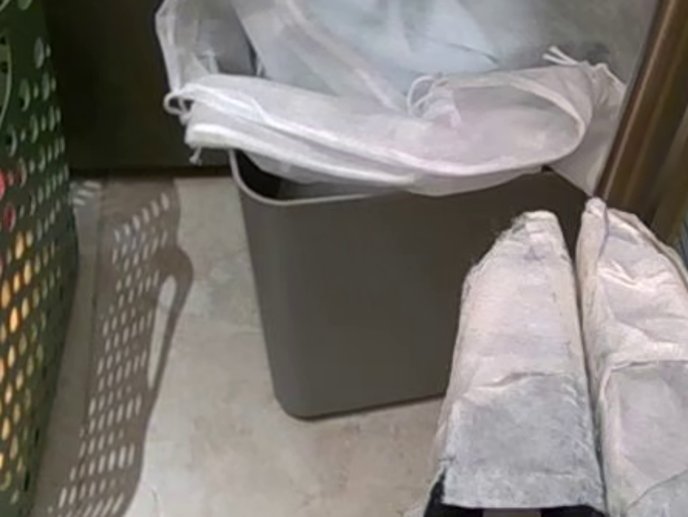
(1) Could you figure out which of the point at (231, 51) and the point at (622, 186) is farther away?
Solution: the point at (231, 51)
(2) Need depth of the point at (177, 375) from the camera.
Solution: 33.6 inches
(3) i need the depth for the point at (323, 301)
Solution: 26.8 inches
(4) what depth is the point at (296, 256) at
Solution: 25.0 inches
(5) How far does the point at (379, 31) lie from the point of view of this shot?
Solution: 25.1 inches
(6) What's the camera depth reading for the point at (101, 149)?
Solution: 37.3 inches
